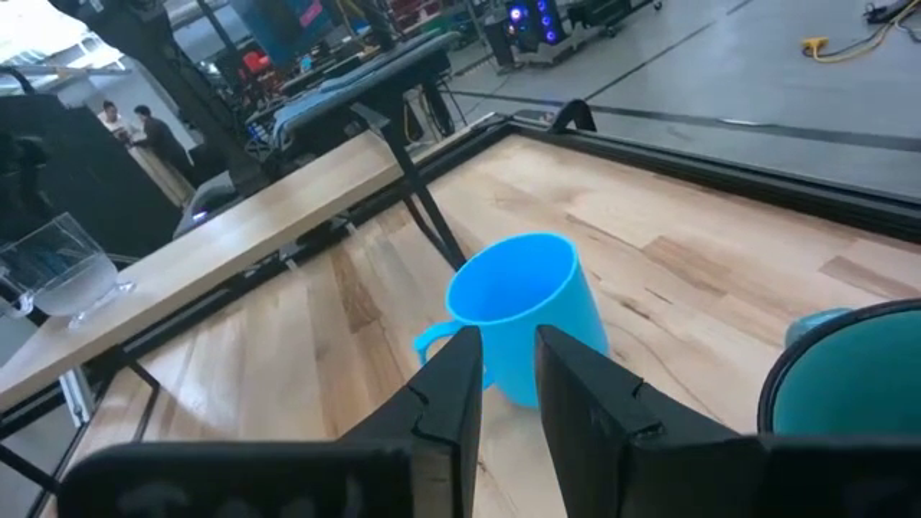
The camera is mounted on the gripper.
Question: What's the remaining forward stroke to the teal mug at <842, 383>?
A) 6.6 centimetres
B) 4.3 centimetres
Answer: B

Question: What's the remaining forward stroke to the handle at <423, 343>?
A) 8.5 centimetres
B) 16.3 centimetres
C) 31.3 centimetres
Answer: B

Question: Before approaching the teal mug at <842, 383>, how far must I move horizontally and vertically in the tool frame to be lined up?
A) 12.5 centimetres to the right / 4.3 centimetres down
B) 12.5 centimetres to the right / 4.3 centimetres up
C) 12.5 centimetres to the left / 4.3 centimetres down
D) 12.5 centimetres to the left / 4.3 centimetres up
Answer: A

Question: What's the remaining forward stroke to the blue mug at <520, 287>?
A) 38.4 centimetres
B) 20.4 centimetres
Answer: B

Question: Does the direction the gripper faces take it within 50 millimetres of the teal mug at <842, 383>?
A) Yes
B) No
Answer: B

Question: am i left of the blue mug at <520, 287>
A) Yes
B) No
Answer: A

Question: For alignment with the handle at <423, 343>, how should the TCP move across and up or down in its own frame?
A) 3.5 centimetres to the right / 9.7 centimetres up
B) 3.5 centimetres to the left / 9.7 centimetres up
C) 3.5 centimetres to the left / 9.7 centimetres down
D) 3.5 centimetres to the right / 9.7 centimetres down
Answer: C

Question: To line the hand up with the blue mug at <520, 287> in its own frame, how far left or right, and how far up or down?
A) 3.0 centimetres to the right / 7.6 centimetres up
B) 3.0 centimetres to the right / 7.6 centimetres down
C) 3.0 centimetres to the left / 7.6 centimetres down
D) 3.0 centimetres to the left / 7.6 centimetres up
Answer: B

